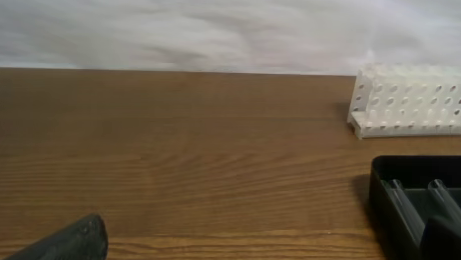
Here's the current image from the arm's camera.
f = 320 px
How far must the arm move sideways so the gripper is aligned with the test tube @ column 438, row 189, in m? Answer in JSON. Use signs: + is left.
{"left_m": -0.183}

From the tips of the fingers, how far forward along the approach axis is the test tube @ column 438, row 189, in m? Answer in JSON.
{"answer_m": 0.225}

